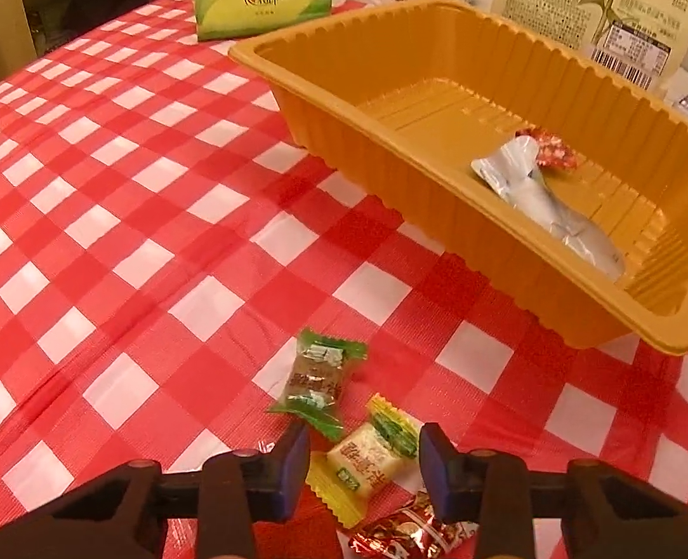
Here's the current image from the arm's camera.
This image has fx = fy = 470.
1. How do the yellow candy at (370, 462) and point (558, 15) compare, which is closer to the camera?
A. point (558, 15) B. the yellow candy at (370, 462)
B. the yellow candy at (370, 462)
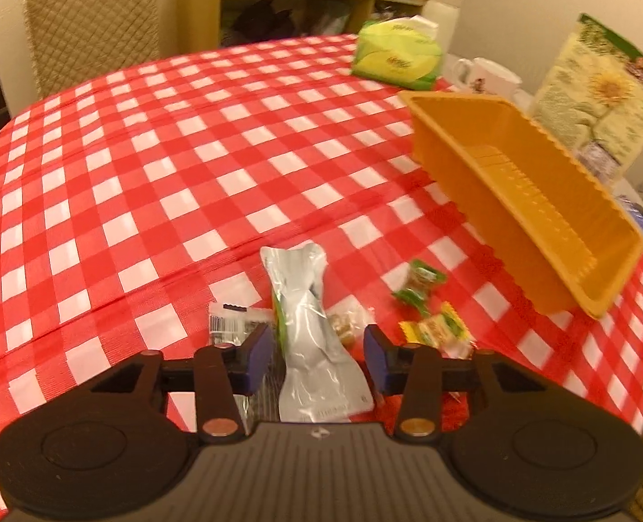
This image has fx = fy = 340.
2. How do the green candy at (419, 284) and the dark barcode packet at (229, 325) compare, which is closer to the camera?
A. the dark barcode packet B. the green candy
A. the dark barcode packet
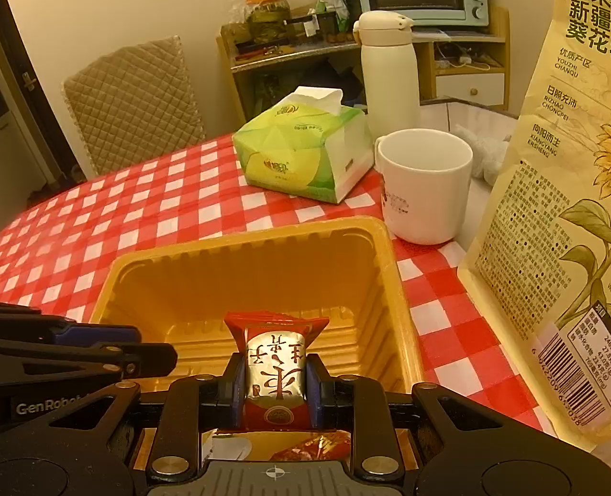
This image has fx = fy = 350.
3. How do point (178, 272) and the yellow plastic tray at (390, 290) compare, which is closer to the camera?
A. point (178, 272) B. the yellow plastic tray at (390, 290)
B. the yellow plastic tray at (390, 290)
